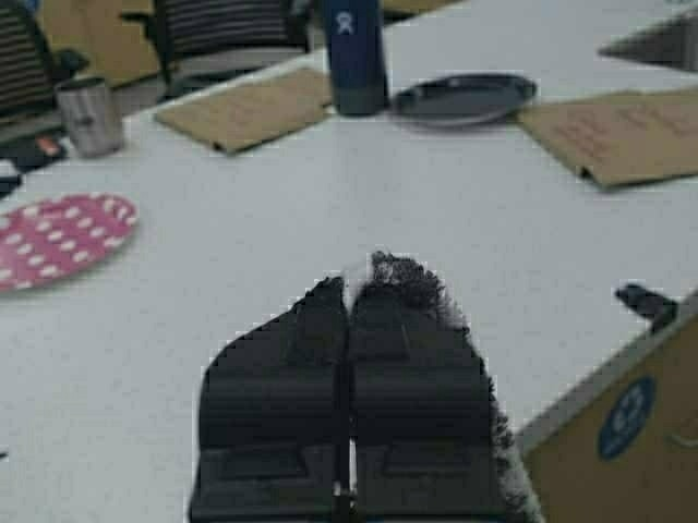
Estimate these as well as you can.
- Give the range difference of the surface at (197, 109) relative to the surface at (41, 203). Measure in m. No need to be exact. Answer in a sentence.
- The surface at (197, 109) is more remote from the camera than the surface at (41, 203) by 0.22 m.
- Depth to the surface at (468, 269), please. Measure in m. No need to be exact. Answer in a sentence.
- Along the camera's viewing axis, the surface at (468, 269) is 0.67 m out.
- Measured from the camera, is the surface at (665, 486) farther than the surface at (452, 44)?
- no
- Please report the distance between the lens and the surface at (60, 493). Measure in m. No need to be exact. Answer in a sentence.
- The range from the camera to the surface at (60, 493) is 0.49 m.
